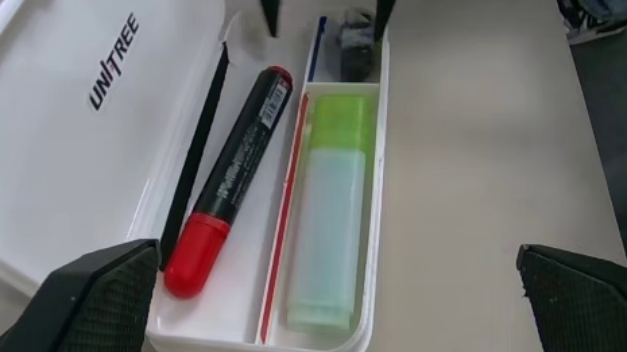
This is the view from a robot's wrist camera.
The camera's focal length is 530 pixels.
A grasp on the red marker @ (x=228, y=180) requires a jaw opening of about 1.7 centimeters.
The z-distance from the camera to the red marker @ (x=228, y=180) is 22.3 centimeters.
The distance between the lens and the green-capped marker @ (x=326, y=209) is 21.9 centimeters.
